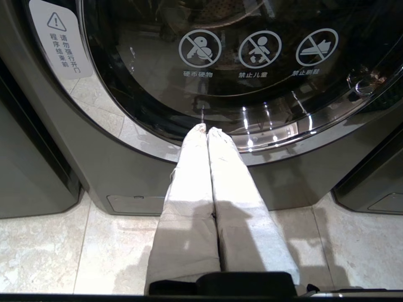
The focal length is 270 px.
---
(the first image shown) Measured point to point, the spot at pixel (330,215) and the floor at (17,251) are 899 mm apart.
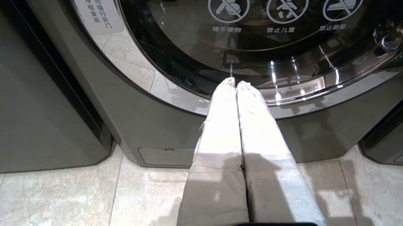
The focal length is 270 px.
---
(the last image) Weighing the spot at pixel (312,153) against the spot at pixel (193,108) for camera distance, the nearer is the spot at pixel (193,108).
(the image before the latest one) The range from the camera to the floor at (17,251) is 717 mm.
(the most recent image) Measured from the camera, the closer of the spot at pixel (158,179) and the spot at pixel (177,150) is the spot at pixel (177,150).
